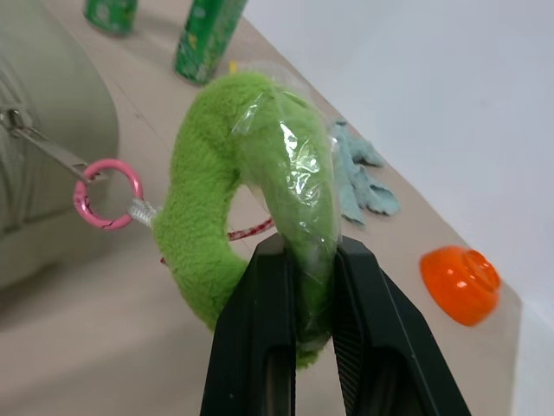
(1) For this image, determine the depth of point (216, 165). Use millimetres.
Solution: 92 mm.
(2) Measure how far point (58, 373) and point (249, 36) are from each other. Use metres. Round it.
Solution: 0.63 m.
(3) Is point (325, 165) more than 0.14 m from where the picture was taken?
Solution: Nope.
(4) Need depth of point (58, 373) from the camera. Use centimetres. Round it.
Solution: 18 cm.
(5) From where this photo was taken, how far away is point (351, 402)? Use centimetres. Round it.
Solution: 7 cm.
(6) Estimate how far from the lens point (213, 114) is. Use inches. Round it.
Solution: 3 in.
